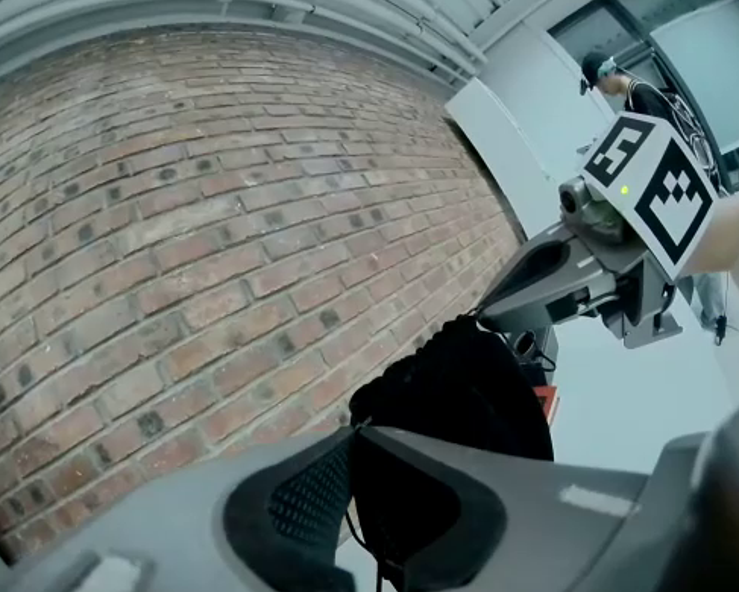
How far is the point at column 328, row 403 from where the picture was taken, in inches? Around 15.5 inches
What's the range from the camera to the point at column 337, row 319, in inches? Around 17.9 inches
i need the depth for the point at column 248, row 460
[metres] Around 0.062 metres
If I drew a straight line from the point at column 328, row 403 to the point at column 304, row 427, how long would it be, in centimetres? Around 6.3 centimetres
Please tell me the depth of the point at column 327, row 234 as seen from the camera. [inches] Around 19.6 inches
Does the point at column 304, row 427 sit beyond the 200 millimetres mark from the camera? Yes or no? Yes
